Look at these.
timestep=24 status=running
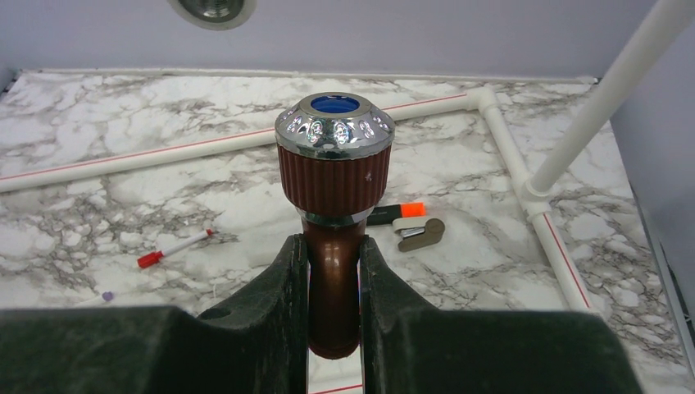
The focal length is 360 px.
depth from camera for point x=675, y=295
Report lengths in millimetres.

436 millimeters

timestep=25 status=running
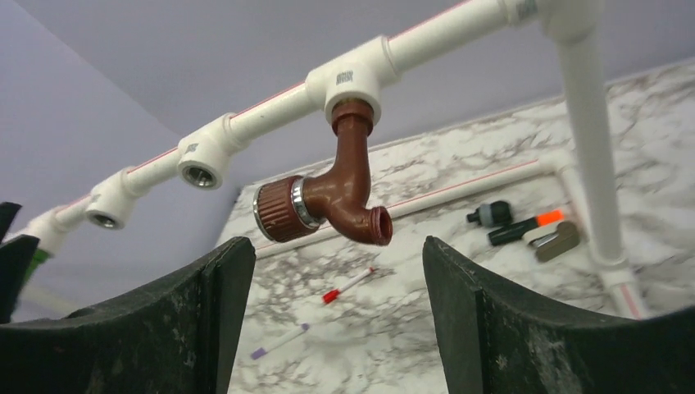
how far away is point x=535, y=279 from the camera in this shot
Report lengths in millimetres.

474 millimeters

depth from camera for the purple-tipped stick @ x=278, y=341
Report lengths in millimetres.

637 millimeters

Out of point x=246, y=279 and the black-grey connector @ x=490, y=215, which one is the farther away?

the black-grey connector @ x=490, y=215

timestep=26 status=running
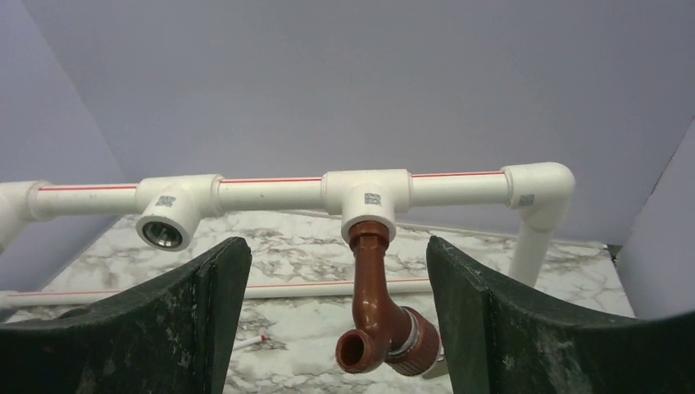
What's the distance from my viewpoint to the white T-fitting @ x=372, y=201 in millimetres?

243 millimeters

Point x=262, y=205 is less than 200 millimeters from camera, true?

no

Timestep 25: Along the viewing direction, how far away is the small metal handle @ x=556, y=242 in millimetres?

468 millimeters

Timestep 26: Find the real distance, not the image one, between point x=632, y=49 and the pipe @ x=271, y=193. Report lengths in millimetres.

559 millimeters

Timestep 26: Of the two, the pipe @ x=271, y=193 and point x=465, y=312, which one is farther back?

the pipe @ x=271, y=193

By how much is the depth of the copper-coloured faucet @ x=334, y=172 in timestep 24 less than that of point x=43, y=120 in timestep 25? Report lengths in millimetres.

617 millimeters

